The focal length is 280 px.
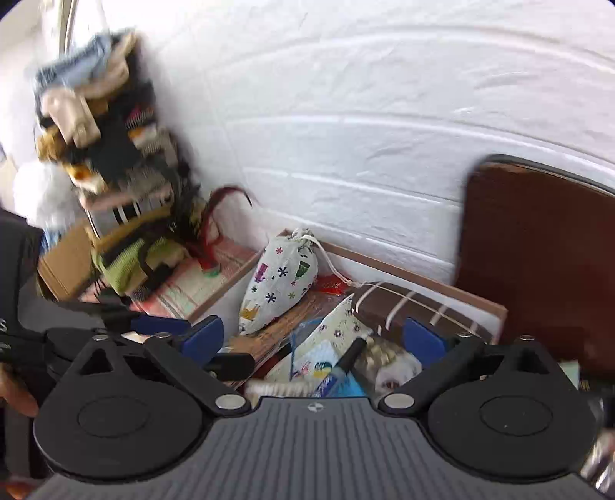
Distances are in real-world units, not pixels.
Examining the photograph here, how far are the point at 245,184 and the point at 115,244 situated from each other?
0.305 metres

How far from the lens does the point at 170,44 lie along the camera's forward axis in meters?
0.309

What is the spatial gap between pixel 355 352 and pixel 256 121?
0.954ft

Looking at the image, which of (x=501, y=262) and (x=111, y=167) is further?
(x=111, y=167)

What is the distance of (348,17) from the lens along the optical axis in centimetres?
17.7

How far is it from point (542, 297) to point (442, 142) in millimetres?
173

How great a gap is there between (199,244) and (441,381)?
1.617 feet

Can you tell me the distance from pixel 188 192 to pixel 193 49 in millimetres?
260

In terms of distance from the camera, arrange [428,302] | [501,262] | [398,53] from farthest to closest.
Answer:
[428,302]
[501,262]
[398,53]

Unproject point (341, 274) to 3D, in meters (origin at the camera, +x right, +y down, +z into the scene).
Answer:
(0.031, 0.034, 0.374)

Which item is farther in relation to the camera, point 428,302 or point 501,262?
point 428,302

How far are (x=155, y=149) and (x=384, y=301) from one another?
1.471 feet

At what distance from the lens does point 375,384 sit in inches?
9.73

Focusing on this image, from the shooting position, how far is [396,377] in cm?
24.0

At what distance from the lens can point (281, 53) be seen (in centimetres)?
23.7

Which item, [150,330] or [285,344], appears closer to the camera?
[150,330]

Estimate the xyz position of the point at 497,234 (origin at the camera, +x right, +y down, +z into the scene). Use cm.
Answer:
(15.6, -1.1, 21.2)

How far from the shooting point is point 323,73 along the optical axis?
0.755ft

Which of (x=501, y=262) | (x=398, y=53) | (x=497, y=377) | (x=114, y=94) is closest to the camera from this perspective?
(x=497, y=377)

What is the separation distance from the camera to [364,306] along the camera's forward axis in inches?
11.69

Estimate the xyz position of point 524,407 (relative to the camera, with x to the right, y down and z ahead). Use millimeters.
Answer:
(46, 35, 44)

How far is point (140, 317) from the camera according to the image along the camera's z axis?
198 mm

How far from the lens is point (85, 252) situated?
69.2cm
